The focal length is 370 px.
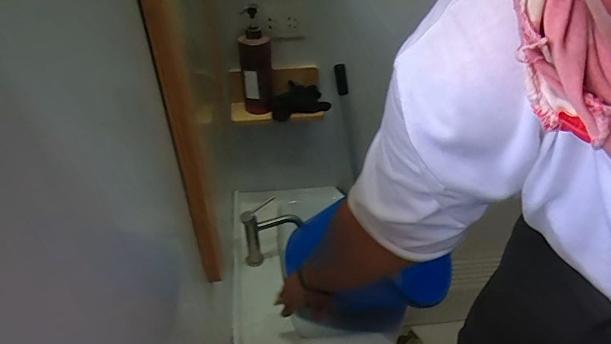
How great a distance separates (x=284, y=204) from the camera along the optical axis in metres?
1.173

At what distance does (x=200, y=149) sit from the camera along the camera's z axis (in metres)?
0.937

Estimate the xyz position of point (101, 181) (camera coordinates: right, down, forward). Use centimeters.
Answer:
(-32.9, 1.5, 59.9)

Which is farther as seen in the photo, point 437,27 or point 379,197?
point 379,197

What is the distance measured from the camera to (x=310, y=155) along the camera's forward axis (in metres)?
1.157

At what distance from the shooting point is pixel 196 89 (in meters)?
0.801

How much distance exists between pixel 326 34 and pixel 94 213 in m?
0.627

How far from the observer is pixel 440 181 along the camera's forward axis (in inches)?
9.72

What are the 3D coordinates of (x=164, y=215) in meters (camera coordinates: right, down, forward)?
(-0.299, 0.092, 0.787)

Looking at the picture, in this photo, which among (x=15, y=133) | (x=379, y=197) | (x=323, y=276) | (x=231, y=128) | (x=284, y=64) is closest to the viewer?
(x=379, y=197)

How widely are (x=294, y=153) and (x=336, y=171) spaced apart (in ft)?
0.576

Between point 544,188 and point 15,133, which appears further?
point 15,133

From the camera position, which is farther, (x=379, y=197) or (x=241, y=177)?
(x=241, y=177)

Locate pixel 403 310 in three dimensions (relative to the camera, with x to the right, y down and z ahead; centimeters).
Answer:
(21.4, 30.3, 81.5)

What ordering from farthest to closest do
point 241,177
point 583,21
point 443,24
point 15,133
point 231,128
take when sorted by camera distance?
1. point 241,177
2. point 231,128
3. point 15,133
4. point 443,24
5. point 583,21

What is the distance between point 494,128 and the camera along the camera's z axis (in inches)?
8.35

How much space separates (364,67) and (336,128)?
0.183 m

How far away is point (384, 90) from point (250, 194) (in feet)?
1.655

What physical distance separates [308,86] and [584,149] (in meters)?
0.790

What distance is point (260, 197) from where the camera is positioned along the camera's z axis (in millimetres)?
1169

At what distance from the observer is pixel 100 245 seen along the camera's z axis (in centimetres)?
67.8

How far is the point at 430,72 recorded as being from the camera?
224mm

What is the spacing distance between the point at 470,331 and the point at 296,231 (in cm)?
45.4
